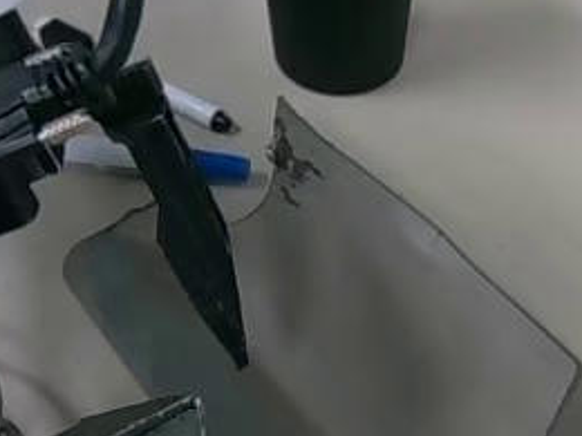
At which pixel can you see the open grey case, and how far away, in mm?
(325, 408), 281 mm

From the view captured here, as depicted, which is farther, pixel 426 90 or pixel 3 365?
pixel 426 90

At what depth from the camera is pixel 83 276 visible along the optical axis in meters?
0.304

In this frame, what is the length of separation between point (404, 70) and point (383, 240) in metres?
0.123

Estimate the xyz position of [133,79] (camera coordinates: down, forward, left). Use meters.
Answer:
(-0.026, 0.177, 0.029)

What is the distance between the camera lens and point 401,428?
0.272 metres

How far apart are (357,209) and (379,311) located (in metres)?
0.040

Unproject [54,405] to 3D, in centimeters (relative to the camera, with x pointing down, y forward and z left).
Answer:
(6.0, 28.5, 7.5)

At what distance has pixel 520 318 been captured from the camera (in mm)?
277

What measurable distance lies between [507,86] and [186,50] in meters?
0.144

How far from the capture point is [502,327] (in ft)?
0.910

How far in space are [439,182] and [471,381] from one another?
103 millimetres

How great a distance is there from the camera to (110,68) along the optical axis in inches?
5.94

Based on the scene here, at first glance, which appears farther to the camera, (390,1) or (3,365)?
(390,1)

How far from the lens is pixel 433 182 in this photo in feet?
1.156

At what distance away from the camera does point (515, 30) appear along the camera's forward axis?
1.373 feet

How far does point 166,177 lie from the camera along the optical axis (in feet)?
0.665

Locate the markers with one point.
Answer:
(222, 168)
